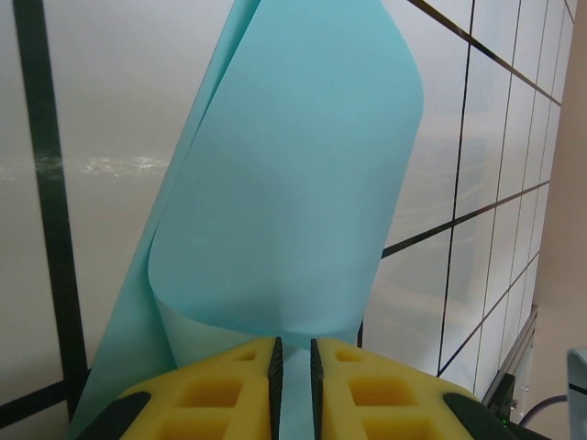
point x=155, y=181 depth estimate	2.9 inches
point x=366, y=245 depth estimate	5.7 inches
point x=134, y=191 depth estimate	2.7 inches
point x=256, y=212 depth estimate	3.9 inches
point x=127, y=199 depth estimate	2.7 inches
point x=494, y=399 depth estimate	15.6 inches
